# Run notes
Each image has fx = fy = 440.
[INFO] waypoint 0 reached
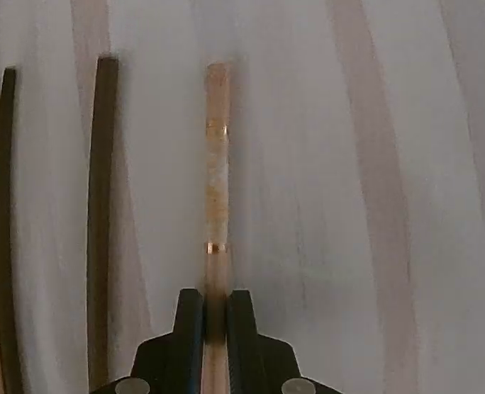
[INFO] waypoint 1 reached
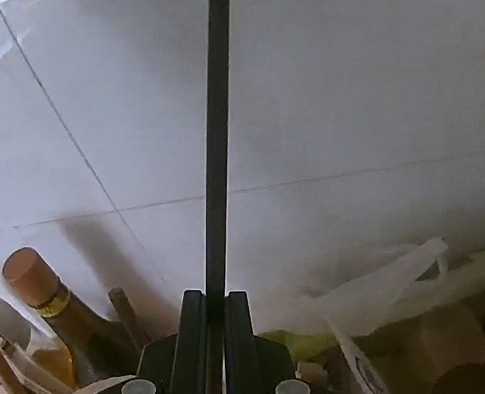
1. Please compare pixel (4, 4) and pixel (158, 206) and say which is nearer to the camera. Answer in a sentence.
Pixel (4, 4) sits closer.
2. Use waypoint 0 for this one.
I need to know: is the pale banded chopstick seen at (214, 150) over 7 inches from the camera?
No
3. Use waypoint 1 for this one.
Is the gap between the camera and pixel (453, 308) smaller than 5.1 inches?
No
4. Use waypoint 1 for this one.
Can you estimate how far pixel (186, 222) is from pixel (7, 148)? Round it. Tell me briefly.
Estimated: 6 inches.
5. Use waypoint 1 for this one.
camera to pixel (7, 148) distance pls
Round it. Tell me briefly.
11 inches or so.
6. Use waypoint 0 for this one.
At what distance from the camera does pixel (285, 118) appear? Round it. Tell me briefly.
Depth: 5 inches.
